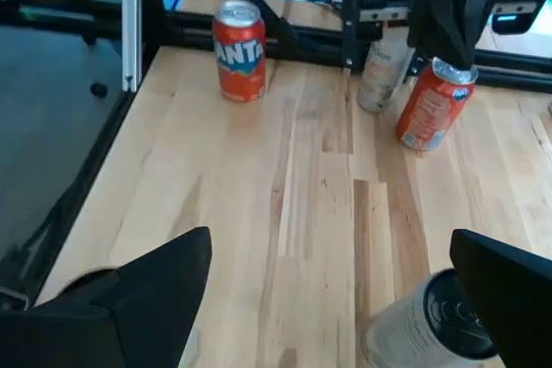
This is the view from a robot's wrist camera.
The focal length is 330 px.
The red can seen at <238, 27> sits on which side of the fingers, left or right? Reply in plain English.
Left, that's it.
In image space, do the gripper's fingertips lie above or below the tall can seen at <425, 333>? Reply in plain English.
The gripper's fingertips appear above the tall can seen at <425, 333> in the picture.
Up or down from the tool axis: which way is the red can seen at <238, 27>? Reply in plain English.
The gripper should go up.
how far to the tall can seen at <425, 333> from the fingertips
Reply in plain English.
Close to 5.3 in.
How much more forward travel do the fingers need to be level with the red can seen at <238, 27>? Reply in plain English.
The red can seen at <238, 27>: 13.2 in.
